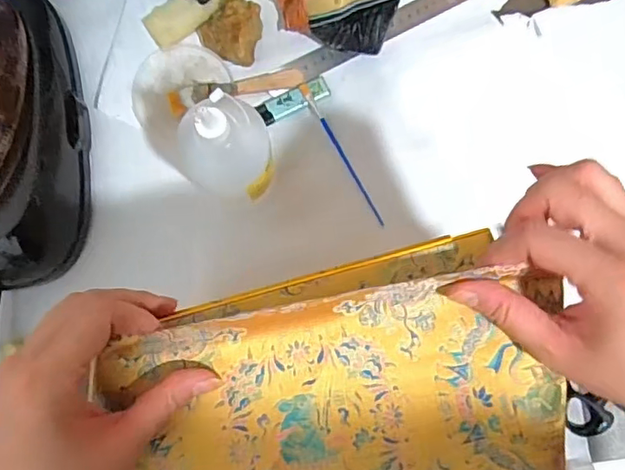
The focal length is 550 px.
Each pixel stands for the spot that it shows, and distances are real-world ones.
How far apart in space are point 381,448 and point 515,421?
0.237 feet

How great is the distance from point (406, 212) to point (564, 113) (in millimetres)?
188

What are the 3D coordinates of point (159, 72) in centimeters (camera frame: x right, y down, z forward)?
(-16.0, -17.0, 57.5)

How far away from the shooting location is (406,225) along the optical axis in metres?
0.556

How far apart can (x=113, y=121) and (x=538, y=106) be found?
43.1 centimetres

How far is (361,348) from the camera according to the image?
30.3cm

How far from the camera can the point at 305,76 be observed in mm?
570

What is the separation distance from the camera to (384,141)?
0.559 m

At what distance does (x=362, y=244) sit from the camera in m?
0.556

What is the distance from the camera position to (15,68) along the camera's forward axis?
0.491 meters

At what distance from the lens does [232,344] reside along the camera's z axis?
29.9 centimetres

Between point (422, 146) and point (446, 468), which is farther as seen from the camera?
point (422, 146)

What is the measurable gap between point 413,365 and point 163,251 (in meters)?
0.334

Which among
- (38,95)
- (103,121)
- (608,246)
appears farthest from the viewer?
(103,121)

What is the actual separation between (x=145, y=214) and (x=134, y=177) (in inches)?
1.57

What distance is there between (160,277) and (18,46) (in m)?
0.252

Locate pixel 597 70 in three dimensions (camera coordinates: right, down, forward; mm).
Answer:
(287, -165, 574)

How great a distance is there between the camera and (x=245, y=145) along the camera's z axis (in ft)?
1.435

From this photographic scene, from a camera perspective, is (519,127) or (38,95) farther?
(519,127)

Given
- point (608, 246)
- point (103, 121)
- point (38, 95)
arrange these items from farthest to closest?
point (103, 121)
point (38, 95)
point (608, 246)

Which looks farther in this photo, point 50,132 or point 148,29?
point 148,29

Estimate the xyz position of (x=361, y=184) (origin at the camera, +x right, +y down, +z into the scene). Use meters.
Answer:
(0.050, -0.051, 0.560)

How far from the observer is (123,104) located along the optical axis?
1.860ft
